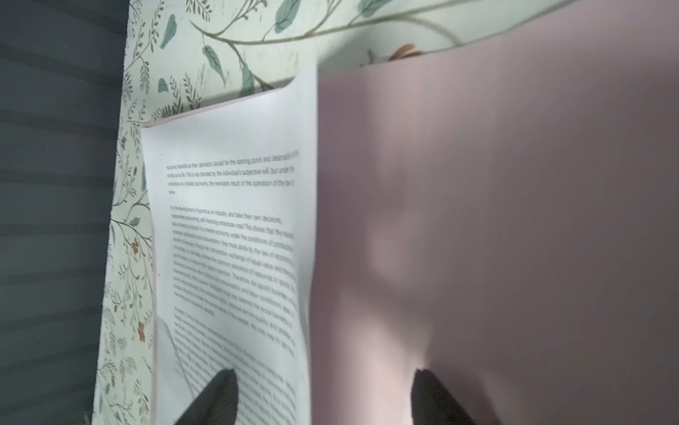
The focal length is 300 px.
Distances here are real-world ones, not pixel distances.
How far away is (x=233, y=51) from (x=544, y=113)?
0.165 meters

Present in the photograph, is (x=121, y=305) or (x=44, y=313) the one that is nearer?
(x=121, y=305)

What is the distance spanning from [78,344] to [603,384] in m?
0.543

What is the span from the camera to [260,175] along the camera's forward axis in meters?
0.161

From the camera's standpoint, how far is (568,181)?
0.080 meters

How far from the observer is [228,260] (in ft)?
0.588

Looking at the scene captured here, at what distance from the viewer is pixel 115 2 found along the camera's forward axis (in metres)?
0.323

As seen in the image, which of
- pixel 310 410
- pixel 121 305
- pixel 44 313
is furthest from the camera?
pixel 44 313

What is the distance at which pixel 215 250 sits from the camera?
7.44 inches

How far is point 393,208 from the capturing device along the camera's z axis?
11.1 centimetres

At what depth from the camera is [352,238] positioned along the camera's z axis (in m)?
0.122

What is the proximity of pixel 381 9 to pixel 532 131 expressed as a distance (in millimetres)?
70

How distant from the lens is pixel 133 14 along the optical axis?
0.942 ft

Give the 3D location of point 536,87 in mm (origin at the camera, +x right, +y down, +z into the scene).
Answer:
(53, -32, 85)

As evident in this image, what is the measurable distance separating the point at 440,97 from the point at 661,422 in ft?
0.304

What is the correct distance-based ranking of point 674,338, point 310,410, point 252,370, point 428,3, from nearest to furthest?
point 674,338 < point 428,3 < point 310,410 < point 252,370

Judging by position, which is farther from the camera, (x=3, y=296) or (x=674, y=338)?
(x=3, y=296)

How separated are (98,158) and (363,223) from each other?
385 mm

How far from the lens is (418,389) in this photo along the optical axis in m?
0.089

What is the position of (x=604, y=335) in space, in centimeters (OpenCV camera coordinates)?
(6.3, 2.8, 7.5)

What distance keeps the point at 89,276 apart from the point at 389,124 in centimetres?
45.2

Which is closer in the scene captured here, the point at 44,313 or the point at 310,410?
the point at 310,410

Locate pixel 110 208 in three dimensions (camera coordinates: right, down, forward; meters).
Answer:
(-0.297, -0.005, 0.375)
